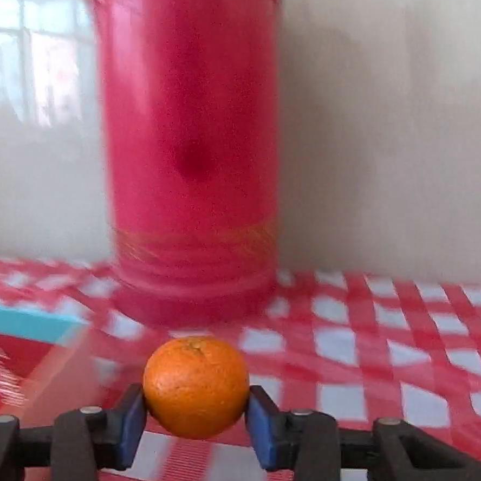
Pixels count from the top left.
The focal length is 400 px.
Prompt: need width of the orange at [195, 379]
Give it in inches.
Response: approx. 1.3 in

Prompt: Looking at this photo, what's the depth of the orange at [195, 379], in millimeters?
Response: approx. 121 mm

